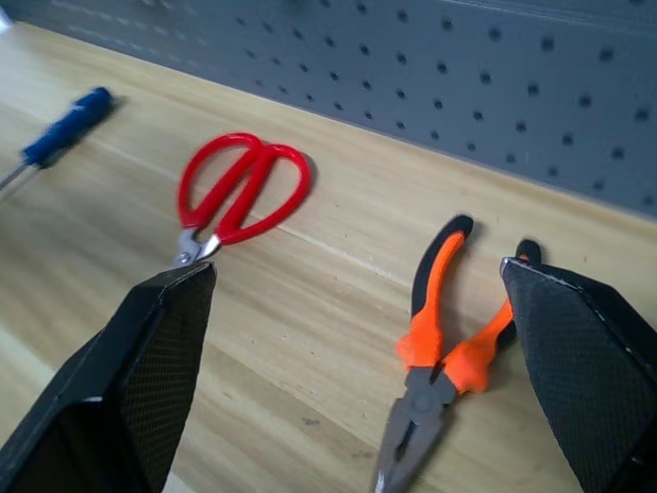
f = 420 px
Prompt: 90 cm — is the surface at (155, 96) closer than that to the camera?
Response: yes

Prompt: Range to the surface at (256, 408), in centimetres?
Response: The surface at (256, 408) lies at roughly 21 cm from the camera.

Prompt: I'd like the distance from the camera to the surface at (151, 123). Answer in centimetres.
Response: The depth of the surface at (151, 123) is 35 cm.

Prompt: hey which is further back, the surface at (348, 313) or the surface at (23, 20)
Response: Comparing the surface at (23, 20) and the surface at (348, 313), the more distant object is the surface at (23, 20).

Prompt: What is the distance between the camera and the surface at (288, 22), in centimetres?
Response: The surface at (288, 22) has a depth from the camera of 26 cm.

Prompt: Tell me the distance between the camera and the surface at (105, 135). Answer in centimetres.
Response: In this image, the depth of the surface at (105, 135) is roughly 35 cm.

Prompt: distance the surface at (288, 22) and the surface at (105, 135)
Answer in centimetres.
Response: A string stretched from the surface at (288, 22) to the surface at (105, 135) would measure 19 cm.

